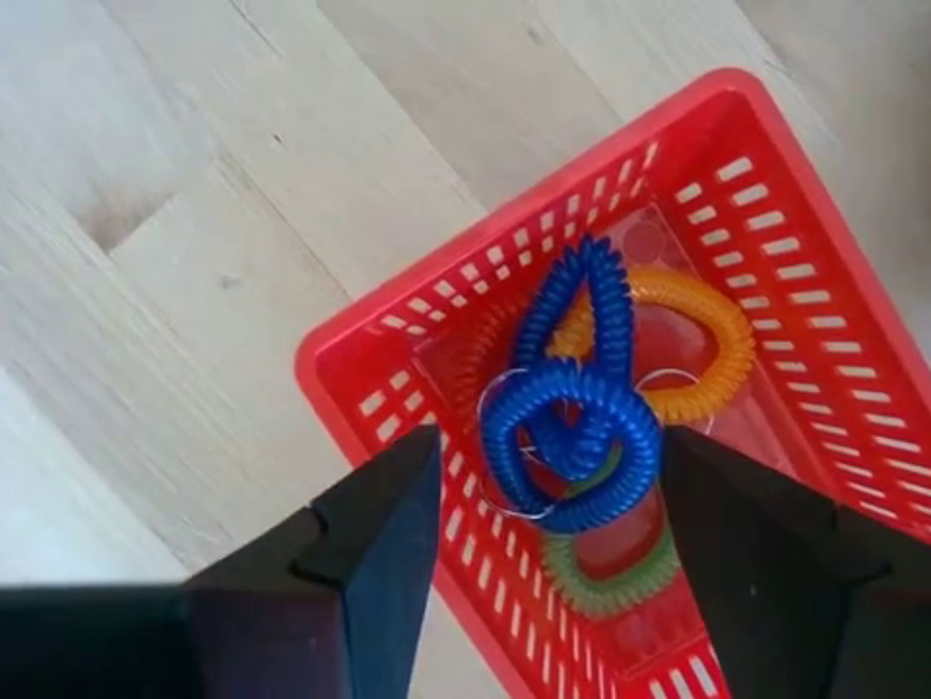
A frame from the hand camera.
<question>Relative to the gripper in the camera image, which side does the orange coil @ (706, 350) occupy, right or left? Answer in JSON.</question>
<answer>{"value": "right"}</answer>
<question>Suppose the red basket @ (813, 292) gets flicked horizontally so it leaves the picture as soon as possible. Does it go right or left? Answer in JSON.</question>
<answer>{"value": "right"}</answer>
